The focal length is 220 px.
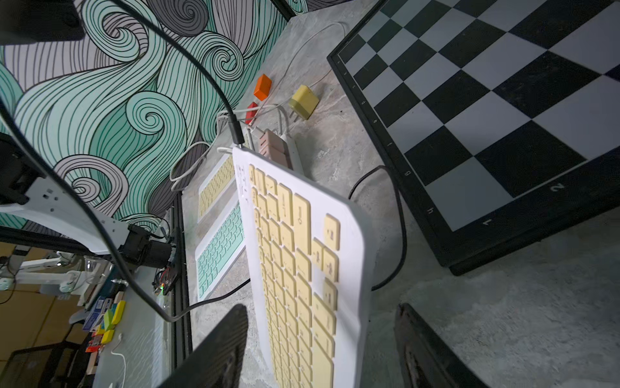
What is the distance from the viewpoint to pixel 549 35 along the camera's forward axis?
0.532 ft

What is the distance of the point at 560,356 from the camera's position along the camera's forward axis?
133 mm

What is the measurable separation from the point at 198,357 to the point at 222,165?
60.9 centimetres

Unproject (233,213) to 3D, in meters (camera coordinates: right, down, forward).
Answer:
(-0.177, 0.043, 0.468)

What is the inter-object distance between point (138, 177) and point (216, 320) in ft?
2.01

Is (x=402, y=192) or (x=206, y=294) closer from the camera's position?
(x=402, y=192)

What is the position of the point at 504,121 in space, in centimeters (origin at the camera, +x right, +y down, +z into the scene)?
(14.0, -4.9, 16.1)

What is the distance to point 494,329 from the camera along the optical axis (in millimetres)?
154

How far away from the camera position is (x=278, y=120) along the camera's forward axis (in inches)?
19.60

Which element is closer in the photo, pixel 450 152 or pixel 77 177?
pixel 450 152

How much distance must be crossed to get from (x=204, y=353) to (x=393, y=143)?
0.21 metres

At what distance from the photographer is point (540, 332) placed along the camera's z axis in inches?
5.56

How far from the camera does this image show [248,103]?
27.25 inches

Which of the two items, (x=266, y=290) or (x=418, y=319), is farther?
(x=266, y=290)

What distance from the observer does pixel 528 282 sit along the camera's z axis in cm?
15.3

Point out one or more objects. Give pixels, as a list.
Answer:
- plug [236,129]

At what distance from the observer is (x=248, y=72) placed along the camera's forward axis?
2.604 feet

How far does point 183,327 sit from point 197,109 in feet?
2.05
